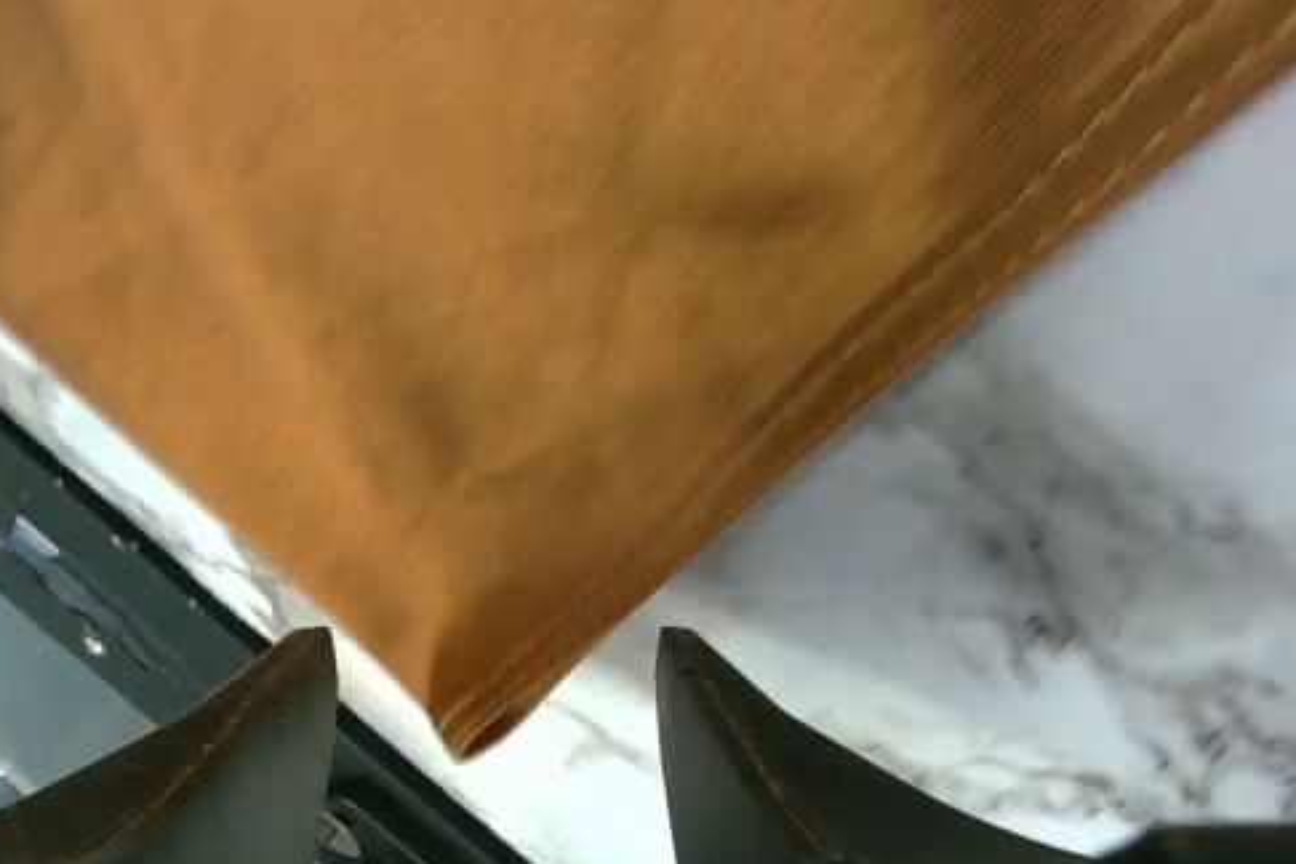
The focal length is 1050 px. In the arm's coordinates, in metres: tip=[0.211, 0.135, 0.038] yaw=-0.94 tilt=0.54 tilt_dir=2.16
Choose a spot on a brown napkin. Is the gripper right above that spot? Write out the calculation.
Brown napkin: pixel (478, 217)
Where the gripper would land: (566, 551)
Gap right in the image ≈ -0.012 m
Gap up in the image ≈ 0.055 m
Image right, in the arm's axes = (cos(yaw), sin(yaw)) = (cos(-0.94), sin(-0.94)) = (0.590, -0.808)
Image up, in the arm's axes = (-sin(yaw), cos(yaw)) = (0.808, 0.590)
Move = gap right · image right + gap up · image up = -0.012 · (0.590, -0.808) + 0.055 · (0.808, 0.590) = (0.037, 0.042) m
New position = tip + move = (0.211, 0.135) + (0.037, 0.042) = (0.248, 0.177) m
Length of the move = √(0.037² + 0.042²) = 0.056 m
Lined up (within 0.02 m)? 0.056 ≥ 0.02, so no
